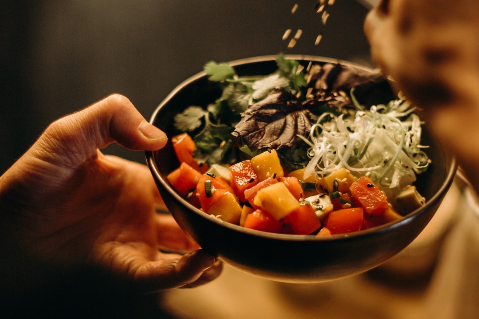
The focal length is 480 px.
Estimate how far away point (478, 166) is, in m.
0.192
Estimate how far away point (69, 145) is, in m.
0.297
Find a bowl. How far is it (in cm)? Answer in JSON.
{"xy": [287, 246], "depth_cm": 22.2}
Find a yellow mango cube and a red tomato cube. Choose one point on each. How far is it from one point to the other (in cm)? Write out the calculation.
Yellow mango cube: pixel (276, 200), depth ≈ 23.9 cm
Red tomato cube: pixel (369, 196), depth ≈ 25.7 cm
Difference across the image ≈ 5.1 cm
Depth difference = 25.7 - 23.9 = 1.8 cm
Distance = √(difference across the image² + depth difference²) = √(5.1² + 1.8²) = 5.4 cm
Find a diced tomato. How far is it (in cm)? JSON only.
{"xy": [242, 178], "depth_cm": 27.0}
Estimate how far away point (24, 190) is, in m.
0.298
